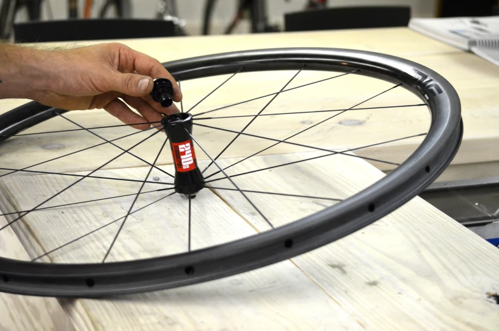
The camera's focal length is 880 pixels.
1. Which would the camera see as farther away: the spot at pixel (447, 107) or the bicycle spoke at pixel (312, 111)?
The bicycle spoke at pixel (312, 111), by depth.
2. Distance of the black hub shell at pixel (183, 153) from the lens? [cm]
95 cm.
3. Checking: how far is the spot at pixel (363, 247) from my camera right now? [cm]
The depth is 89 cm.
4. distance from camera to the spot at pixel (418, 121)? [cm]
The camera is 120 cm from the spot at pixel (418, 121).
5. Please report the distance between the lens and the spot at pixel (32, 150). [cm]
113 cm, roughly.
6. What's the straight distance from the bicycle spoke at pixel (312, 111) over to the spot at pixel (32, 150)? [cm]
About 36 cm apart.
